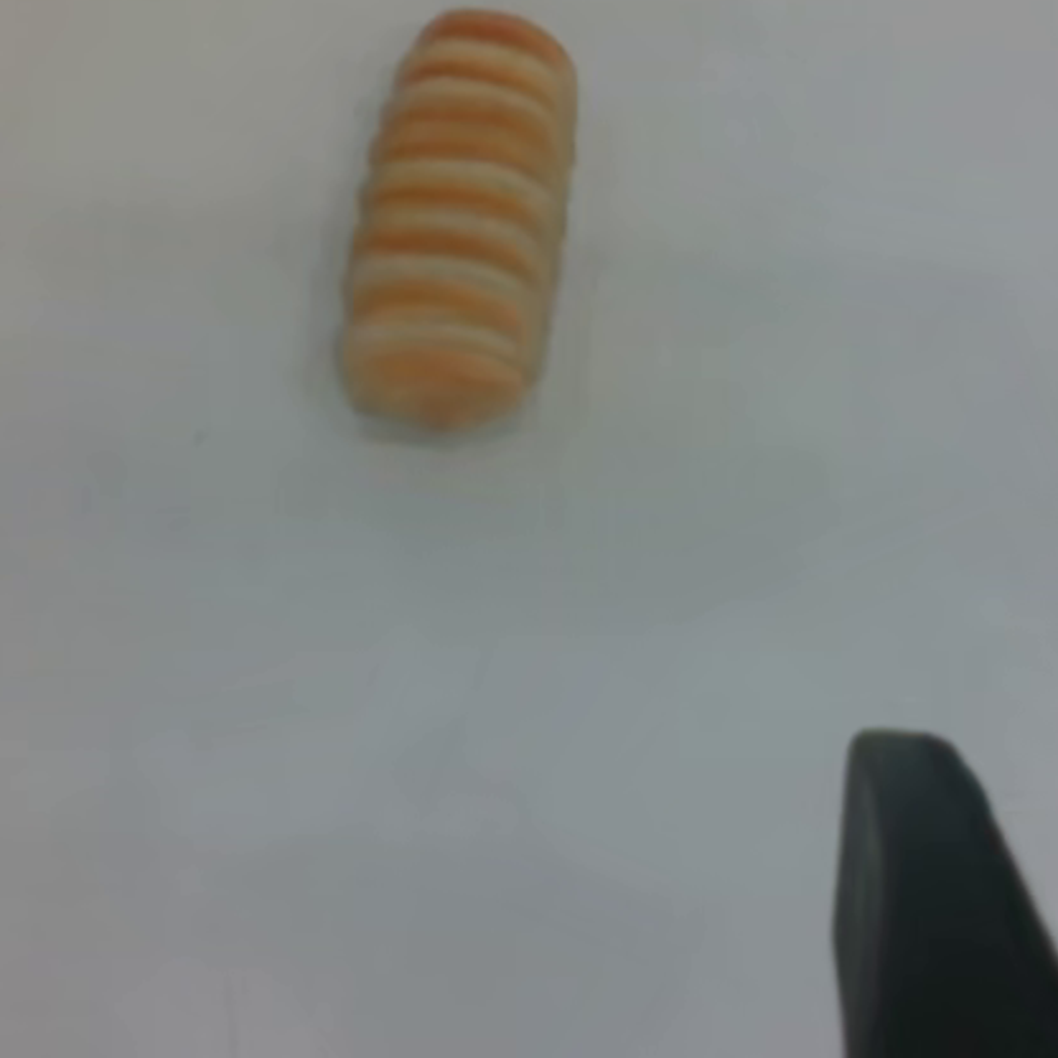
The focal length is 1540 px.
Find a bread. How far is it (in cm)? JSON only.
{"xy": [461, 207], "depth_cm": 46.0}
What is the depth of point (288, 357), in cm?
47.5
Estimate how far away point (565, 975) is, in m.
0.405
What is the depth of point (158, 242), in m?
0.489
